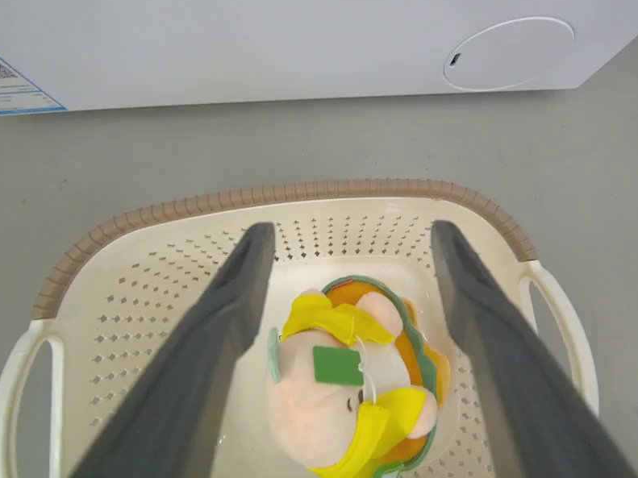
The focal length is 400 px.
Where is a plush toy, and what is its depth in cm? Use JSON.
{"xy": [352, 406], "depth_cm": 21.9}
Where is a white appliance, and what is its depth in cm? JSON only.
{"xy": [47, 21], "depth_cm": 26.7}
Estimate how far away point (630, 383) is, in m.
0.383
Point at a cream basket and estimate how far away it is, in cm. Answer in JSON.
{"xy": [127, 281], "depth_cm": 27.9}
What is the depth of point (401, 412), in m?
0.232
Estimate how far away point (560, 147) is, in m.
0.446
